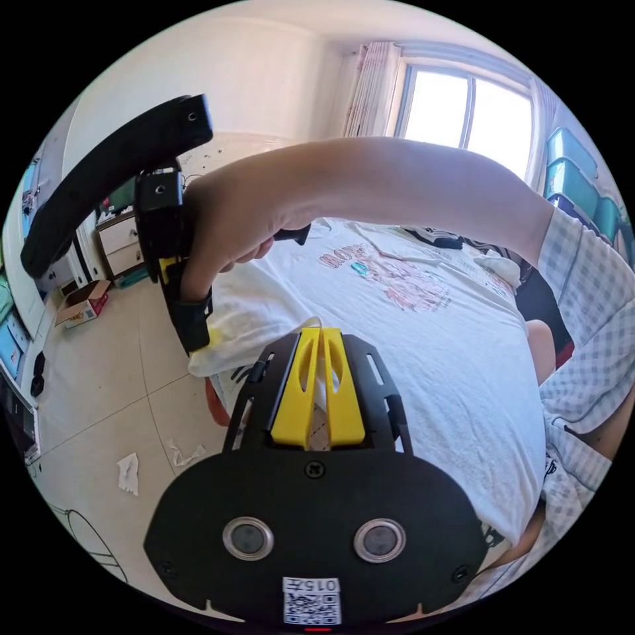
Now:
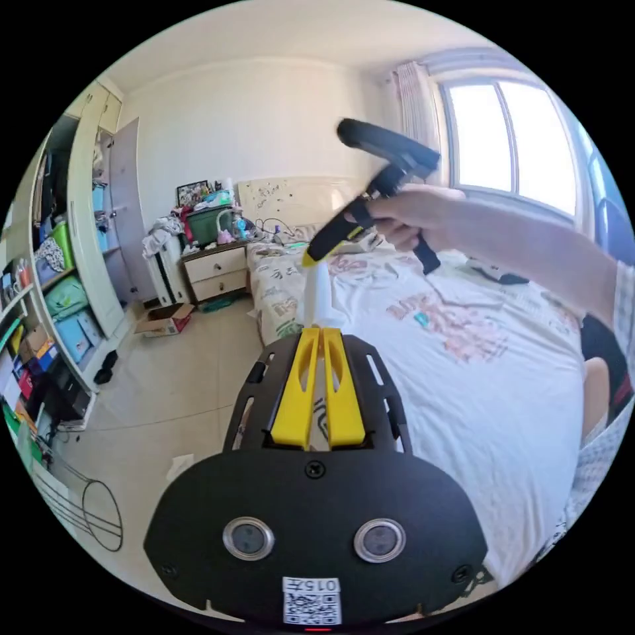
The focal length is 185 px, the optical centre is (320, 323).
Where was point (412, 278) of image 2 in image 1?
[345, 232]
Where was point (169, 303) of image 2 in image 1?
[84, 283]
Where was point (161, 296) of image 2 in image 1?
[77, 277]
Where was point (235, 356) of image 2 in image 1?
[157, 332]
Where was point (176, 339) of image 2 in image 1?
[95, 324]
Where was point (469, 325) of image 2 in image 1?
[409, 277]
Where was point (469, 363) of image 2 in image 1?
[415, 311]
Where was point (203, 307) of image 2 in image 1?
[120, 282]
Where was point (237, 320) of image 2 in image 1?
[157, 293]
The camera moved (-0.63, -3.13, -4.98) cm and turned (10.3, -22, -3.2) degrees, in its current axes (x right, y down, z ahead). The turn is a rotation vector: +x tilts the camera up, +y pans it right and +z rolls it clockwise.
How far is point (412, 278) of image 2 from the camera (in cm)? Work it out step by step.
Match in image 1: (345, 232)
Lens distortion: too large to triangulate
Estimated depth ≈ 52.6 cm
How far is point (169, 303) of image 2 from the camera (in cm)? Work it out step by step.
Match in image 1: (84, 283)
Lens distortion: too large to triangulate
Estimated depth ≈ 130.2 cm
